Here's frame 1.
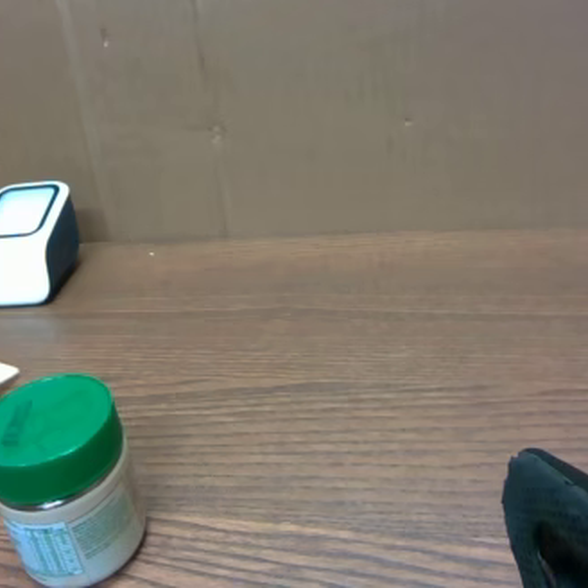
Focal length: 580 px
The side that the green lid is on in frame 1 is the left.
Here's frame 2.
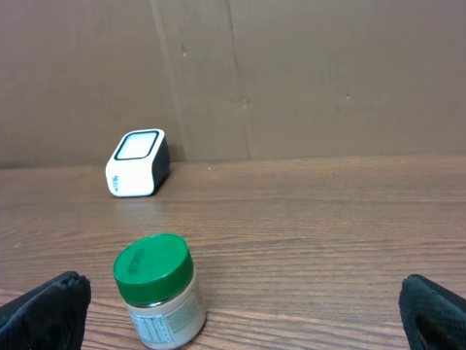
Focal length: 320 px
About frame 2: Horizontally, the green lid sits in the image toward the left.
